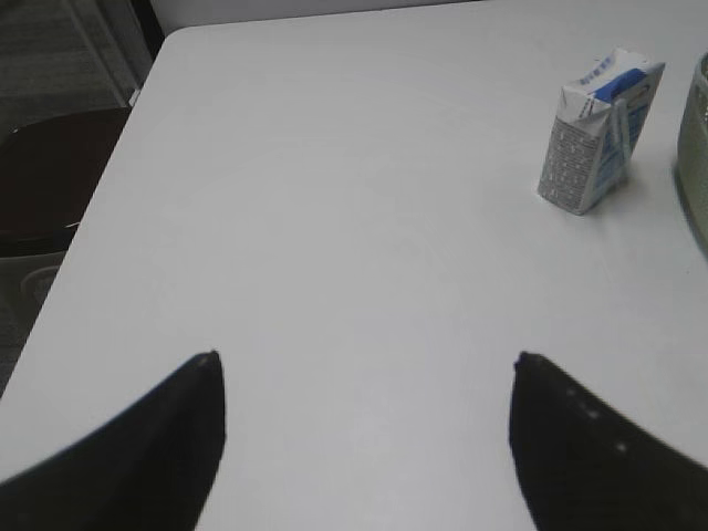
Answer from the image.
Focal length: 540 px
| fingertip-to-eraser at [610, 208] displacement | not in view |
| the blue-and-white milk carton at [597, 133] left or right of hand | right |
